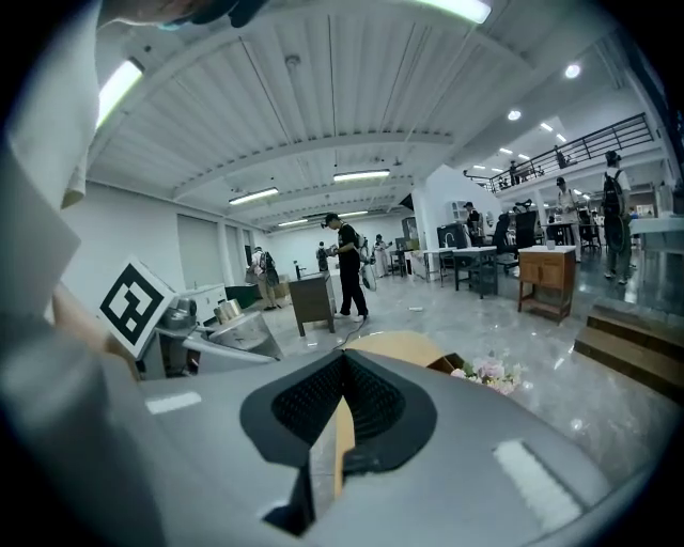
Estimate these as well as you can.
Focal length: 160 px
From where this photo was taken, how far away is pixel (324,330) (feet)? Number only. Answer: 6.8
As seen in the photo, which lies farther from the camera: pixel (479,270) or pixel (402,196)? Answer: pixel (402,196)
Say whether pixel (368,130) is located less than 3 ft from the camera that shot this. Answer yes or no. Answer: no
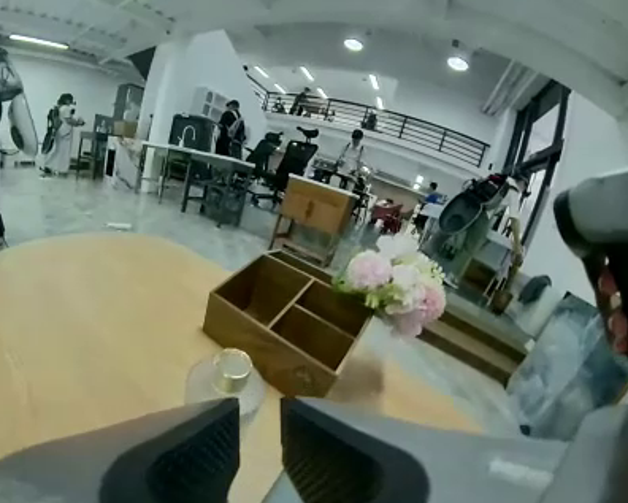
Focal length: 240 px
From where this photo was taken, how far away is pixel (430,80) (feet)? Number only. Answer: 18.0
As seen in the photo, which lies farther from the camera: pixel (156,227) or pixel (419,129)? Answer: pixel (419,129)
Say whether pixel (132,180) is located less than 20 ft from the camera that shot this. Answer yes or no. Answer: yes
